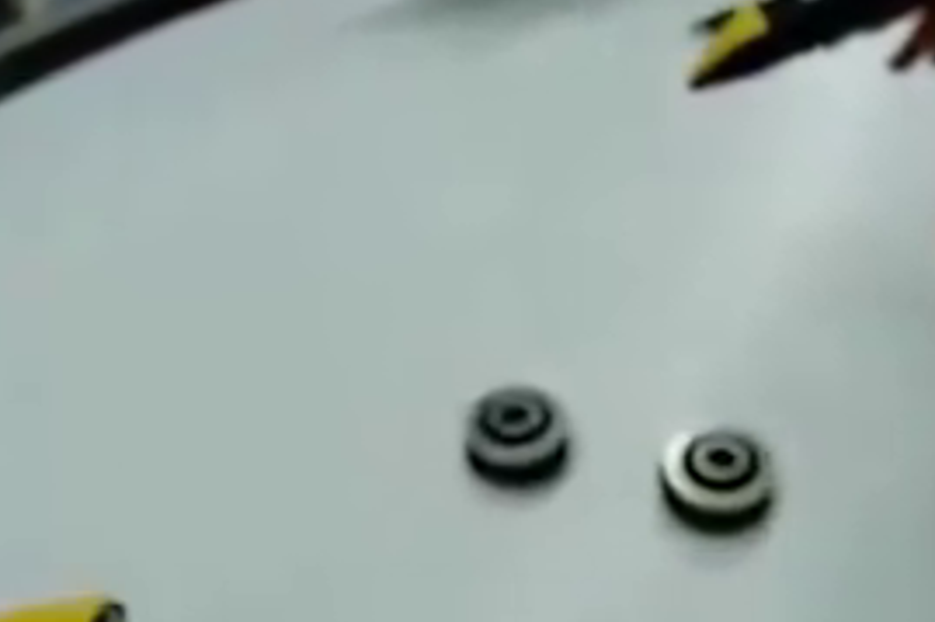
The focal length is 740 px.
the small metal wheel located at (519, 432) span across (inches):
1.5
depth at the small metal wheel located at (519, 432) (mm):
281
